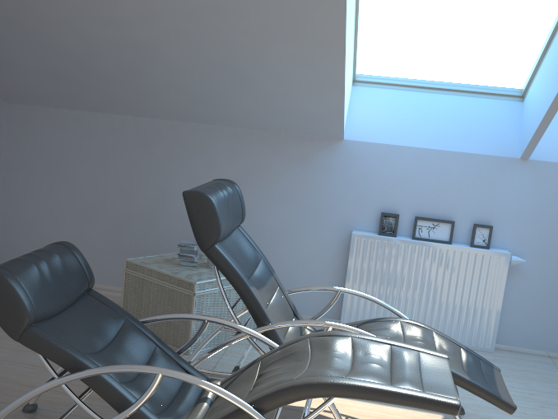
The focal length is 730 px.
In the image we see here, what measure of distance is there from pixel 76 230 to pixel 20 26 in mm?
1905

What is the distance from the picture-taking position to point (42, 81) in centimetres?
565

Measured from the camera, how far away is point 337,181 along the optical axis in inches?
230

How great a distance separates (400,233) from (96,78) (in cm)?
263

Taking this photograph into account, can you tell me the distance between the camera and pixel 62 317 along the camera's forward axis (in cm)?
322

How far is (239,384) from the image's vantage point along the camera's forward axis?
10.9 ft

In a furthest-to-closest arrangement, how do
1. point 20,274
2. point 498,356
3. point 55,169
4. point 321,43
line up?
1. point 55,169
2. point 498,356
3. point 321,43
4. point 20,274

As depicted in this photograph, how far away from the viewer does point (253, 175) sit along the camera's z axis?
19.4 ft

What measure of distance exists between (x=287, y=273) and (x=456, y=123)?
1776 mm

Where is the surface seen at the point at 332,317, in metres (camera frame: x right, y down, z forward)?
(0.43, 0.88, 5.98)

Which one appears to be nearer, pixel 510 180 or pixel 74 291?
pixel 74 291

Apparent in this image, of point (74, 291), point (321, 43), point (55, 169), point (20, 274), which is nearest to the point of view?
point (20, 274)

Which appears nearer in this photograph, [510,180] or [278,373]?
[278,373]

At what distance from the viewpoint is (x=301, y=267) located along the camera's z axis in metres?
5.96

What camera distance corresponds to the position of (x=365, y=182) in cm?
580

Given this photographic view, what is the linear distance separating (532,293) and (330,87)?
7.50 ft

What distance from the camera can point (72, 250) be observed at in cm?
354

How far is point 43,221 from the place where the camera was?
623 cm

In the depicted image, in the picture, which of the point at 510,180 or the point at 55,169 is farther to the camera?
the point at 55,169

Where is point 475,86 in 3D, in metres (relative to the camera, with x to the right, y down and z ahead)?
(1.54, -0.97, 5.87)

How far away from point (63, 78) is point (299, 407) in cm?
309

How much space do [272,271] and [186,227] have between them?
1.82 m

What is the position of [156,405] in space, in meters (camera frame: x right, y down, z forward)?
(-0.53, 0.85, 3.10)
